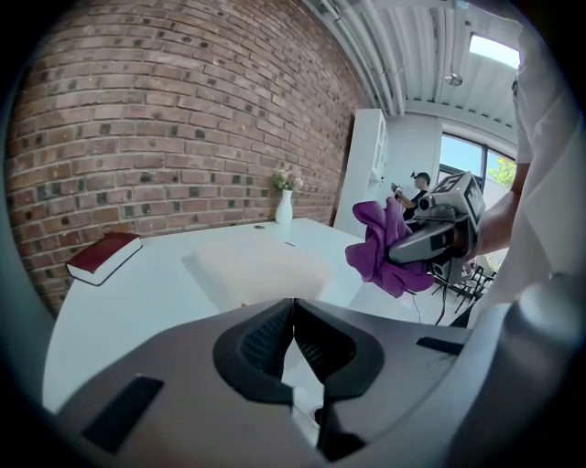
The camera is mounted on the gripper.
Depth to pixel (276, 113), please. Estimated at 64.6 cm.
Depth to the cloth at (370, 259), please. Estimated at 15.1 cm.
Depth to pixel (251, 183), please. Estimated at 70.2 cm.
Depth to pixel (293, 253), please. Estimated at 39.8 cm.
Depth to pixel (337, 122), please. Estimated at 108.3 cm.
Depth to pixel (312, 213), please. Estimated at 127.0 cm.
